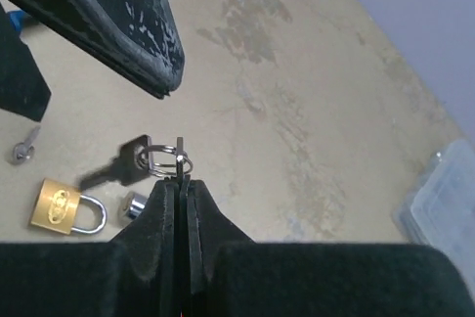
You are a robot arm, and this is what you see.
- Would the brass padlock seen at (57, 203) make it through a 1.7 centimetres-wide passage? Reply YES or NO.
= NO
- Straight-line distance, the key seen at (108, 174) to the brass padlock seen at (57, 203), in centimetres? A rough figure will do.
= 5
- Could you tell me how long the brass padlock seen at (57, 203) is in the real world, in centimetres? A rough figure will do.
= 6
- Along the viewing direction, how far away is the brass padlock seen at (57, 203), in centimetres? A rough figure will do.
= 32
